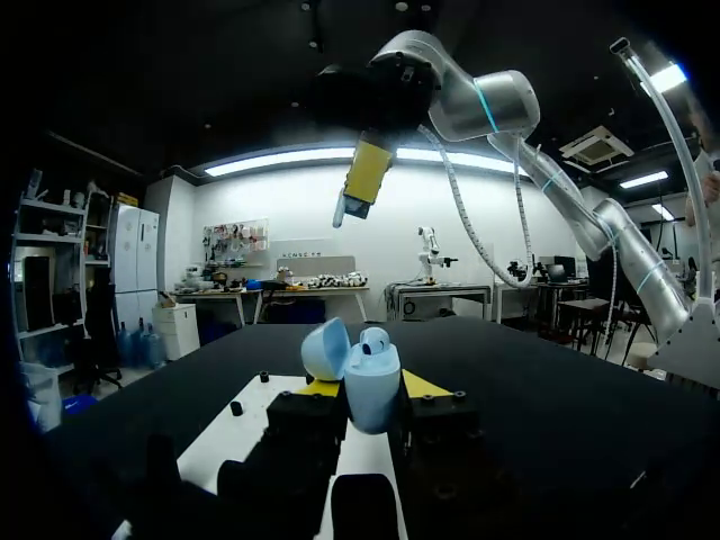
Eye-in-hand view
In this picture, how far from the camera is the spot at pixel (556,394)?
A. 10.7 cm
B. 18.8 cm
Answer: B
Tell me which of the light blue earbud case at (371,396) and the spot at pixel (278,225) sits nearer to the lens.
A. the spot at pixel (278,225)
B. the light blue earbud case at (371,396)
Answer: B
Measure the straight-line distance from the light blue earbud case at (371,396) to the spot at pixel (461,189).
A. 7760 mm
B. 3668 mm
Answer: B
